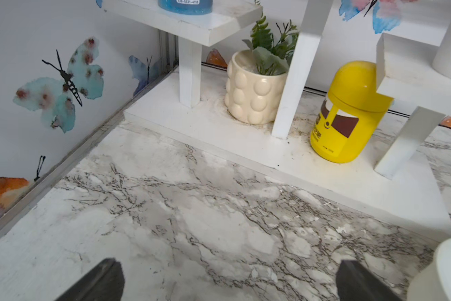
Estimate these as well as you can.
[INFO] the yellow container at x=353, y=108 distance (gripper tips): 0.247 m
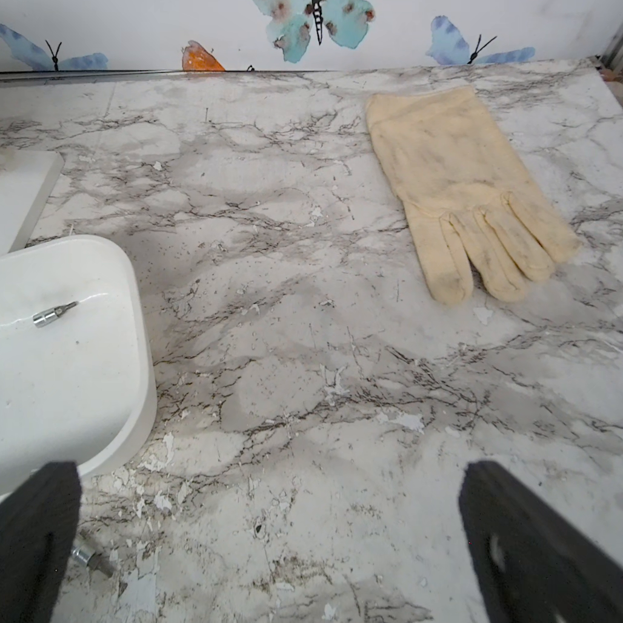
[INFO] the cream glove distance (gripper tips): 0.351 m
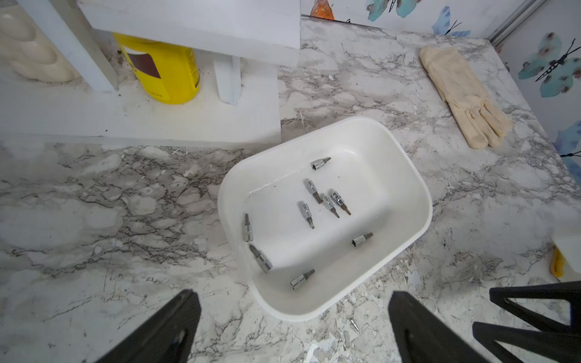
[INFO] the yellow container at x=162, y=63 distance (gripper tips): 0.255 m
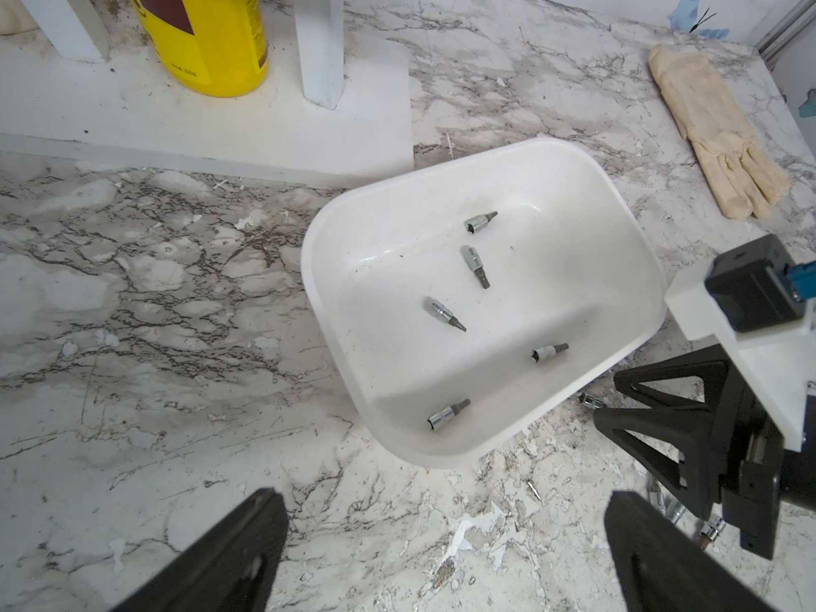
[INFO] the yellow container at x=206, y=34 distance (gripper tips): 0.283 m
